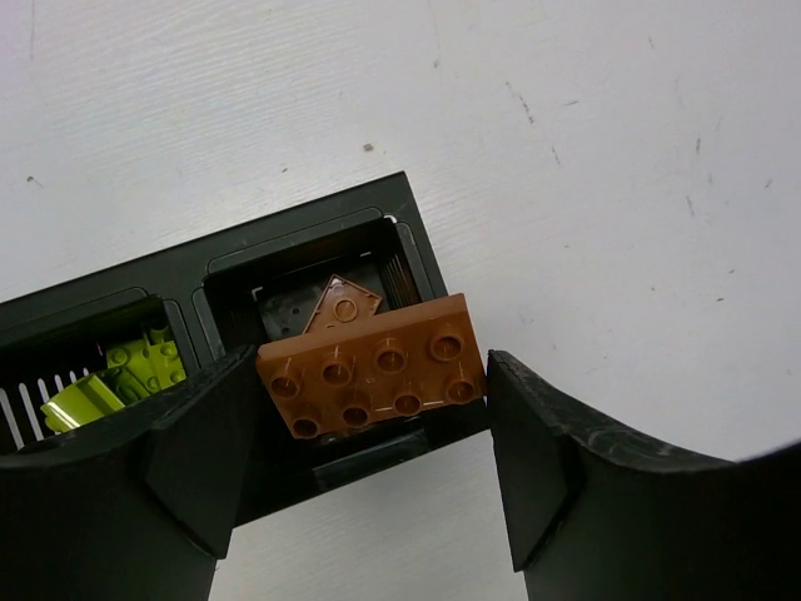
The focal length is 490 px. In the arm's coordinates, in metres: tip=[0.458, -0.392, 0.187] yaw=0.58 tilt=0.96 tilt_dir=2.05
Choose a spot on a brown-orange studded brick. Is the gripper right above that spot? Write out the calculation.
Brown-orange studded brick: pixel (409, 359)
Where the gripper would land: (373, 360)
Gap right in the image ≈ 0.009 m
Gap up in the image ≈ 0.000 m
Image right, in the arm's axes = (cos(yaw), sin(yaw)) = (cos(0.58), sin(0.58)) = (0.836, 0.548)
Image up, in the arm's axes = (-sin(yaw), cos(yaw)) = (-0.548, 0.836)
Move = gap right × image right + gap up × image up = 0.009 × (0.836, 0.548) + 0.000 × (-0.548, 0.836) = (0.008, 0.005) m
Goal = tip + move = (0.458, -0.392) + (0.008, 0.005) = (0.466, -0.387) m
Length of the move = √(0.008² + 0.005²) = 0.009 m
Lined up (within 0.02 m)? 0.009 < 0.02, so yes
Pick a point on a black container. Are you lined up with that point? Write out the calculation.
Black container: pixel (202, 293)
Where the gripper would land: (373, 360)
Gap right in the image ≈ -0.060 m
Gap up in the image ≈ 0.023 m
Image right, in the arm's axes = (cos(yaw), sin(yaw)) = (cos(0.58), sin(0.58)) = (0.836, 0.548)
Image up, in the arm's axes = (-sin(yaw), cos(yaw)) = (-0.548, 0.836)
Move = gap right × image right + gap up × image up = -0.060 × (0.836, 0.548) + 0.023 × (-0.548, 0.836) = (-0.063, -0.014) m
Goal = tip + move = (0.458, -0.392) + (-0.063, -0.014) = (0.395, -0.406) m
Length of the move = √((-0.063)² + (-0.014)²) = 0.065 m
Lined up (within 0.02 m)? 0.065 ≥ 0.02, so no
